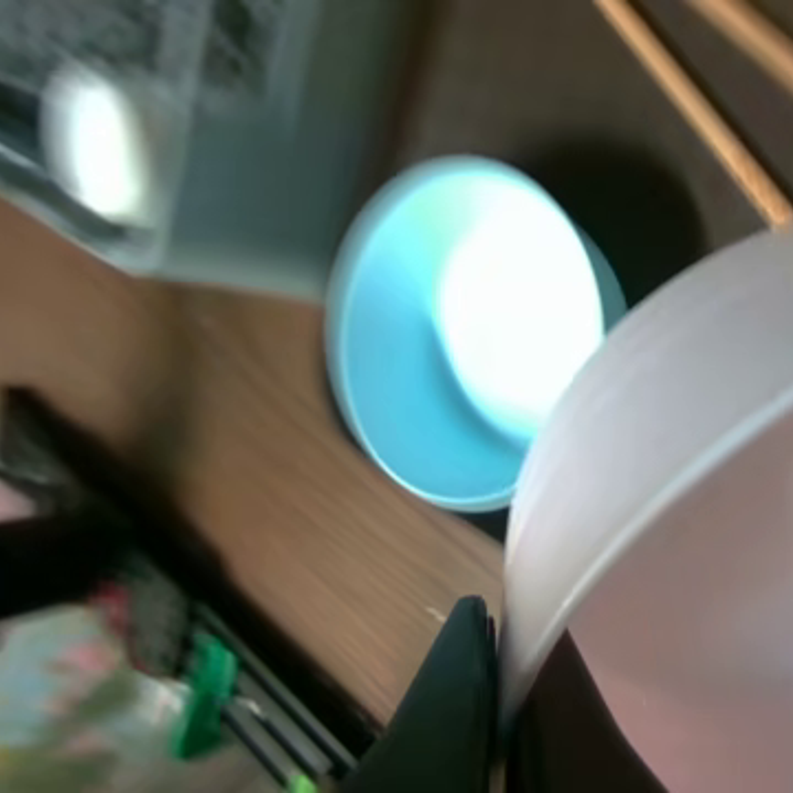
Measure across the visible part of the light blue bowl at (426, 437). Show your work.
Real span: about 12.1 cm
Edges: (408, 487), (461, 156)
Span in the image = sqrt((461 - 408)^2 + (487 - 156)^2) = 335 px
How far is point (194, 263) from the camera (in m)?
0.294
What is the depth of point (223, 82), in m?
0.269
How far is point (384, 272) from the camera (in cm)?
28.9
